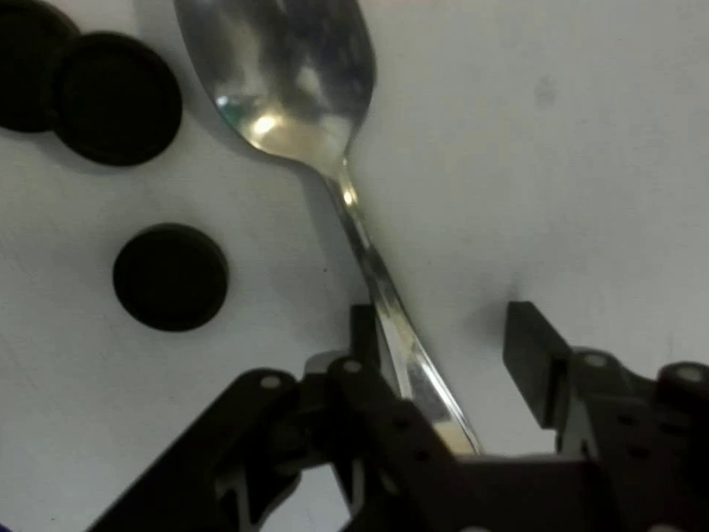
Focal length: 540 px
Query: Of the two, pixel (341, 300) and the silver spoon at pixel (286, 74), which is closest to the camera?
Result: silver spoon at pixel (286, 74)
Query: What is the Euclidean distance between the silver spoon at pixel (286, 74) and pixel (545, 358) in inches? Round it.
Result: 4
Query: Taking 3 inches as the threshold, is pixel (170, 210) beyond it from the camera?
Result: yes
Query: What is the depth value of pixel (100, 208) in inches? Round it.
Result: 6
